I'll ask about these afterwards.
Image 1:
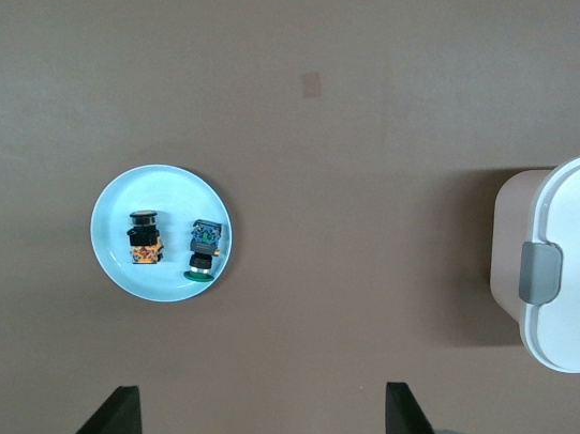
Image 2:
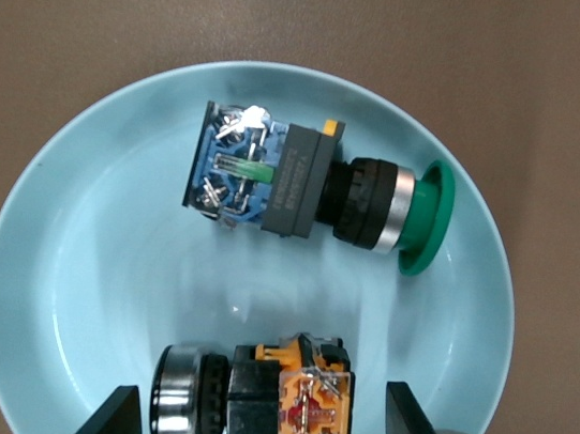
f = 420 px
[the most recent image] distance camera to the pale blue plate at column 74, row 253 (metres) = 0.16
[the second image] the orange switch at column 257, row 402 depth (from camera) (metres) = 0.13
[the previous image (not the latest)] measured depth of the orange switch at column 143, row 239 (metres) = 0.53
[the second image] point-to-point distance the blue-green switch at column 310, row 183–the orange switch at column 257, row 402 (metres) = 0.07
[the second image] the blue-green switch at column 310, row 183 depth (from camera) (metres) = 0.12
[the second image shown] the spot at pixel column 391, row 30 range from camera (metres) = 0.15
